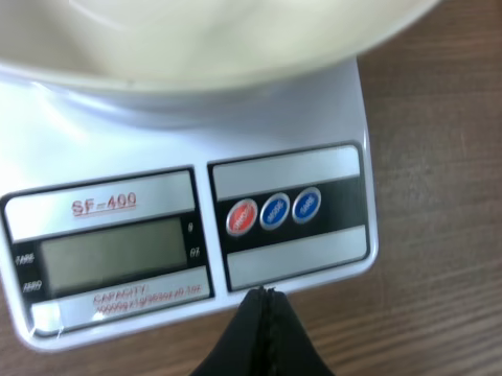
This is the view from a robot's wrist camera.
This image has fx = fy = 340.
One statement says the display at column 89, row 259 is right of the image centre; another says it is left. Which should be accepted, the first or the second?
Answer:
the second
Scanning sideways across the image, starting from which edge, left or right, would the scale at column 159, row 210 turn up sooner?
Answer:
left
